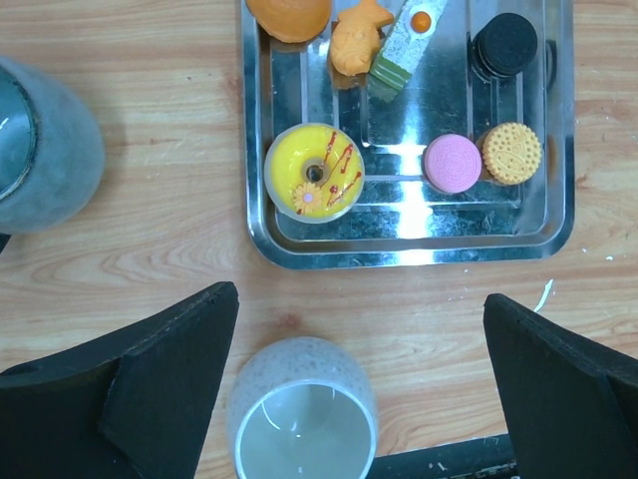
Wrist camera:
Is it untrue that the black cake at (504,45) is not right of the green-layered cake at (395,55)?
yes
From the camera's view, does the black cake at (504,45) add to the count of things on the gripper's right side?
yes
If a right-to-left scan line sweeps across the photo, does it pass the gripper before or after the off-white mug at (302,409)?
before
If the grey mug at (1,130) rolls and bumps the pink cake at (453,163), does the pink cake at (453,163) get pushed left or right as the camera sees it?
right
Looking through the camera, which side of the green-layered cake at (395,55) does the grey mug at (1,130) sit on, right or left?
left
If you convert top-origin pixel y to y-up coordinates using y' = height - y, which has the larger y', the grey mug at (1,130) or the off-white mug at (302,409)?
the grey mug
